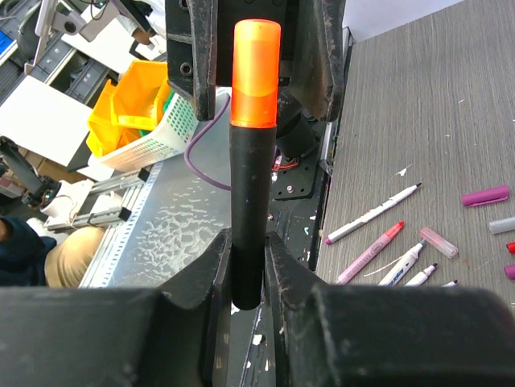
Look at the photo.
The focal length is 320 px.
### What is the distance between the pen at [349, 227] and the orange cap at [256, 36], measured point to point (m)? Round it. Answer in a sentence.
The segment joining the pen at [349, 227] and the orange cap at [256, 36] has a length of 0.34 metres.

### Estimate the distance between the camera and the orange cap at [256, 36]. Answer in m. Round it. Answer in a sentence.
The distance from the camera to the orange cap at [256, 36] is 0.10 metres.

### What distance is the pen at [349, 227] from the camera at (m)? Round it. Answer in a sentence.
Relative to the camera, the pen at [349, 227] sits at a depth of 0.40 metres.

